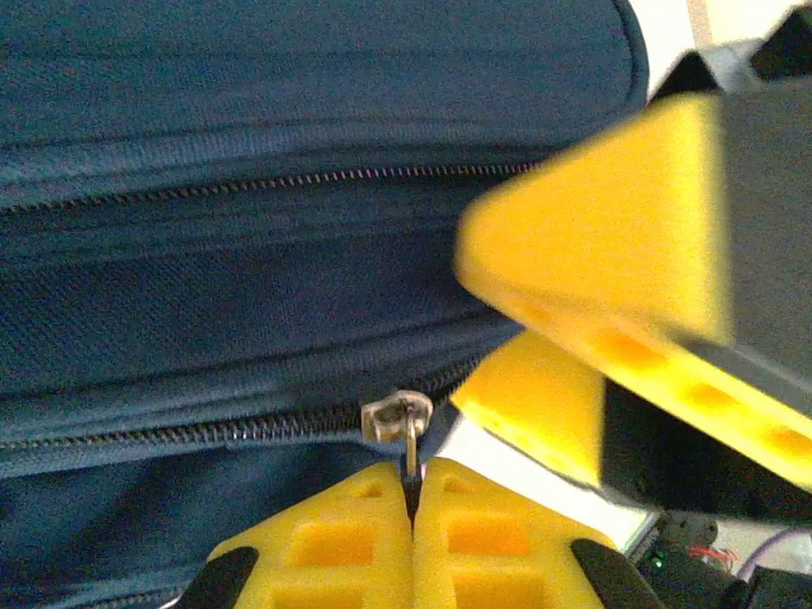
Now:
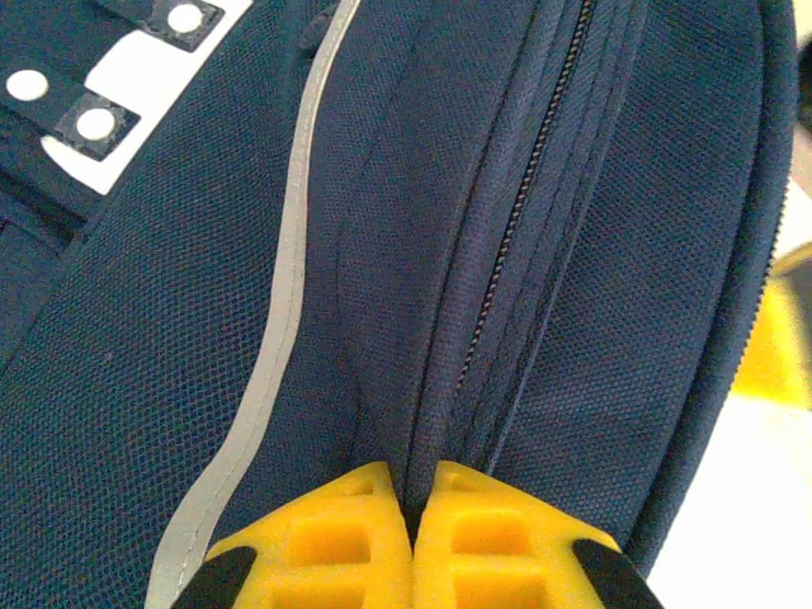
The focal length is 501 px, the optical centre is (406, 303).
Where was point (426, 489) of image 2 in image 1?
on the gripper
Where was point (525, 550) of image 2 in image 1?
on the gripper
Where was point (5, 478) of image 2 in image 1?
out of view
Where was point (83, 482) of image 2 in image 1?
out of view
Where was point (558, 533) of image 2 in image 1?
on the gripper
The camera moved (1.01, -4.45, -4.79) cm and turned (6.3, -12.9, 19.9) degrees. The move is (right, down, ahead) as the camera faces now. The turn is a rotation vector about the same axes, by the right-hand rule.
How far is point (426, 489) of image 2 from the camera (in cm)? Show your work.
Match in image 1: it moves with the camera, so can't triangulate
Estimated depth ~ 7.9 cm
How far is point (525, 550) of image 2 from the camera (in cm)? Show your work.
Match in image 1: it moves with the camera, so can't triangulate
Estimated depth ~ 6.6 cm
